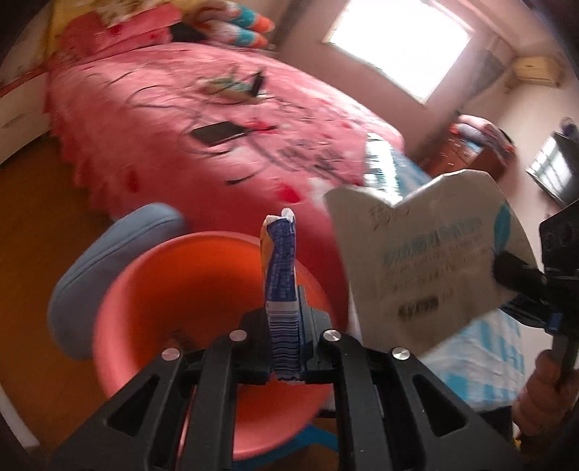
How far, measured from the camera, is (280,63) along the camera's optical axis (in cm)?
146.4

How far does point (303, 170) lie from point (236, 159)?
0.136m

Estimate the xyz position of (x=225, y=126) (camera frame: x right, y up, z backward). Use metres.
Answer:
(-0.132, 0.237, -0.426)

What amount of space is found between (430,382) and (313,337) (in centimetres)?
4.9

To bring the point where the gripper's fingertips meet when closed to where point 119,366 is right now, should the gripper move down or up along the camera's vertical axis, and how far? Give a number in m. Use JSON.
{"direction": "down", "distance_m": 0.067}

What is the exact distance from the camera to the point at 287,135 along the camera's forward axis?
0.514 metres

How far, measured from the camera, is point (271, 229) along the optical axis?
81 millimetres

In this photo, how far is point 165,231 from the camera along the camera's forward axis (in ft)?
0.847

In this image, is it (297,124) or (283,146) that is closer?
(283,146)

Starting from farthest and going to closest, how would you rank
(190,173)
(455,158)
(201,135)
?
(455,158) > (201,135) > (190,173)

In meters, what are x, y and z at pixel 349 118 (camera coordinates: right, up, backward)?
(0.293, 0.544, -0.890)

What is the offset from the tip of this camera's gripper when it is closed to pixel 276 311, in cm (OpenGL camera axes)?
(-0.3, 0.7, 5.1)

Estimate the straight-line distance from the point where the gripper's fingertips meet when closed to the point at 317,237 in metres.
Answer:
0.188

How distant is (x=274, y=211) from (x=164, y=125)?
289mm

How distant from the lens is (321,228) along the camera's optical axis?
12.65 inches

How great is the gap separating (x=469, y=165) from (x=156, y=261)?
1914mm

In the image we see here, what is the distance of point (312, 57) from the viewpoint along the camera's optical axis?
6.932 feet

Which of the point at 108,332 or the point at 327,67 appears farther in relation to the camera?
the point at 327,67

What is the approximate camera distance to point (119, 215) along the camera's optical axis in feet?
1.419

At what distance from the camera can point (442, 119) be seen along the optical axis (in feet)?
6.168

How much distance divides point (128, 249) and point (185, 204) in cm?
13.0

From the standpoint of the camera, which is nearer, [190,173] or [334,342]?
[334,342]

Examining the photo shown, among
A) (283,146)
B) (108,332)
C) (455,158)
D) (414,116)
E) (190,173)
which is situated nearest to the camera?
(108,332)

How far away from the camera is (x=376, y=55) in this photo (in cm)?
186.9

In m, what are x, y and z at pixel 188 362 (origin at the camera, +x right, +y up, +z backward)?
(-0.036, -0.047, -0.067)

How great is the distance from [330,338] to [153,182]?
372 millimetres

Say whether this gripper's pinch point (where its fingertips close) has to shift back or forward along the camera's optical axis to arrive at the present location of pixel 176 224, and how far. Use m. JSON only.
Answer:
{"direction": "forward", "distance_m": 0.149}
